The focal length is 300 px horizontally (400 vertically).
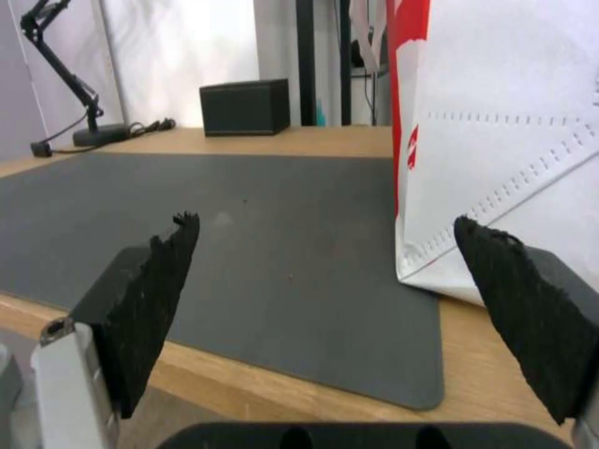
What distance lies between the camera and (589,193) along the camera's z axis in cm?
15.9

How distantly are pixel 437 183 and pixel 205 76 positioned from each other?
857 millimetres

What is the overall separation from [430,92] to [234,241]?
0.754ft

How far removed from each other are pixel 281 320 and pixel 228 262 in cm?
10.1

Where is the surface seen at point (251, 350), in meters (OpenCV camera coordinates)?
(-0.034, 0.064, 0.209)

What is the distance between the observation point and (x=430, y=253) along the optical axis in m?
0.222

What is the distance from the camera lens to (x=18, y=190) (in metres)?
0.553

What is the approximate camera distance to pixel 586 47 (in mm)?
148

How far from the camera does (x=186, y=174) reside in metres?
0.553

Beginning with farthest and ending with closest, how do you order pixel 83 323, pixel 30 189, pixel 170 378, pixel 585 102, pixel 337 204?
1. pixel 30 189
2. pixel 337 204
3. pixel 170 378
4. pixel 585 102
5. pixel 83 323

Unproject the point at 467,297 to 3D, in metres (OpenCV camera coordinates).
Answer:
(0.118, 0.037, 0.211)

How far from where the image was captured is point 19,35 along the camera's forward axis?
1.055 meters

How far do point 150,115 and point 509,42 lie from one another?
108.8 centimetres

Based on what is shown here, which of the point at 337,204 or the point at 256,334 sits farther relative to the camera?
the point at 337,204

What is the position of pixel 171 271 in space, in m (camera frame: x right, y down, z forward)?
(-0.045, 0.012, 0.106)

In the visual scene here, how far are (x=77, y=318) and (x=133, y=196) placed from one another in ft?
1.519

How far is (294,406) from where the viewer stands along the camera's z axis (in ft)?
0.567

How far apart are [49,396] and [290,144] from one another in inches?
24.81

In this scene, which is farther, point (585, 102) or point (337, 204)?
point (337, 204)

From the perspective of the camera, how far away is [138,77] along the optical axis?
0.993m

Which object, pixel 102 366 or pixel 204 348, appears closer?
pixel 102 366

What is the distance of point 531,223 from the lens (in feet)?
0.583

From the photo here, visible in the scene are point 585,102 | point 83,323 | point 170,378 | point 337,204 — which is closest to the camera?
point 83,323
